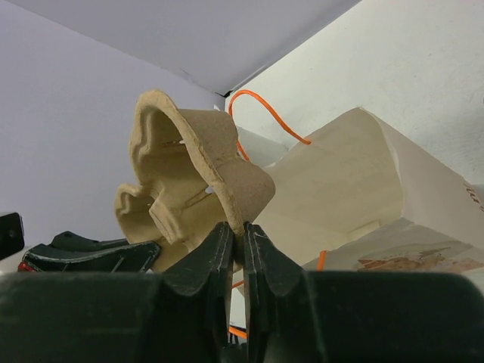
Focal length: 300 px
How far is the paper bag at pixel (352, 206) laterally from where the fingertips are?
Options: right 0.16 m | left 0.16 m
right 0.16 m
How far does the TCP still need to travel forward to reach the level of the paper bag at pixel (352, 206)?
Options: 0.30 m | 0.54 m | 0.17 m
0.17 m
